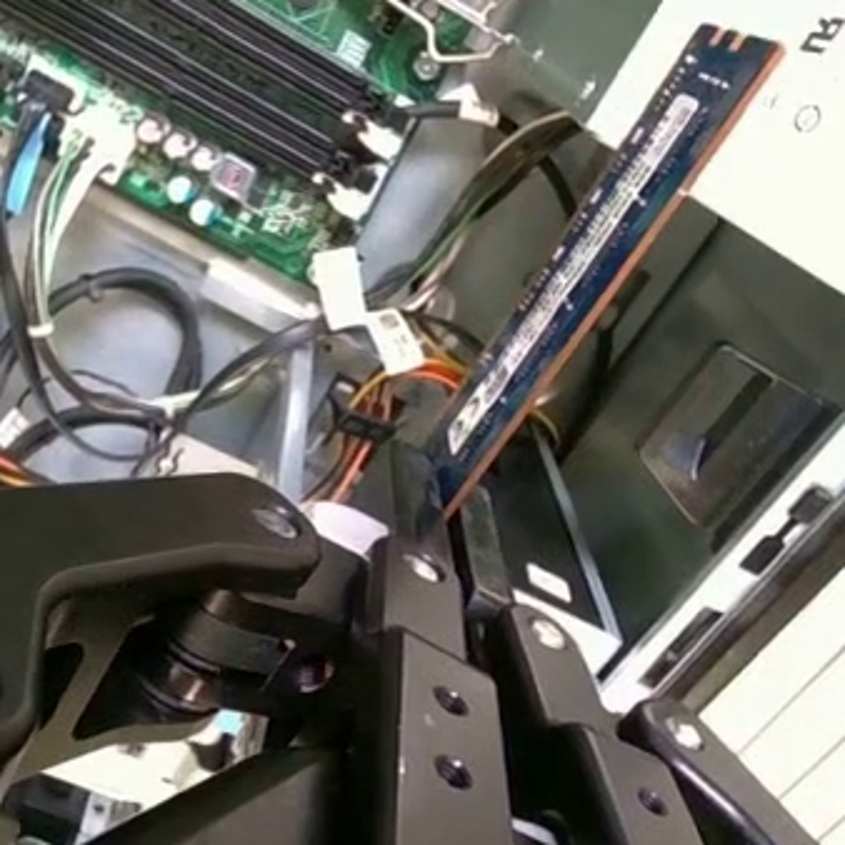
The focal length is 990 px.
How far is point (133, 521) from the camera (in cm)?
9.9
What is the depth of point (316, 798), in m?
0.085
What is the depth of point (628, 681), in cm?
24.4
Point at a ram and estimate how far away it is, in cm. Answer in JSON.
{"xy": [603, 251], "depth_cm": 13.6}
